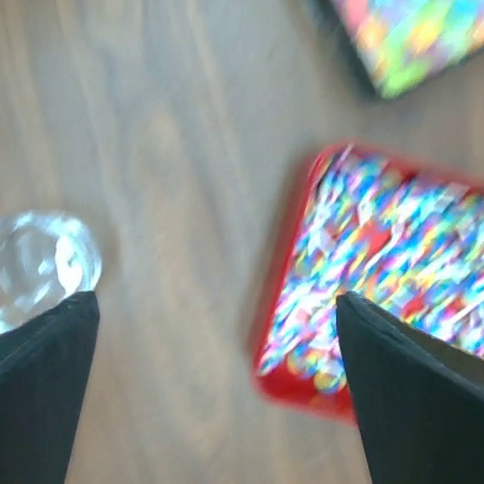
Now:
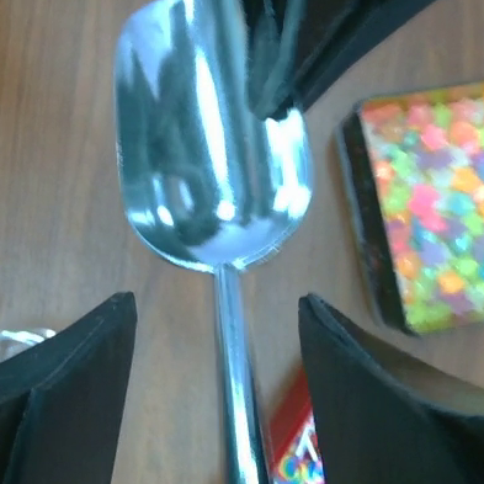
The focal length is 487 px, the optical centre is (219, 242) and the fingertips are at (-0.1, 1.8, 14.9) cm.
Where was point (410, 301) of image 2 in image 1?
[382, 74]
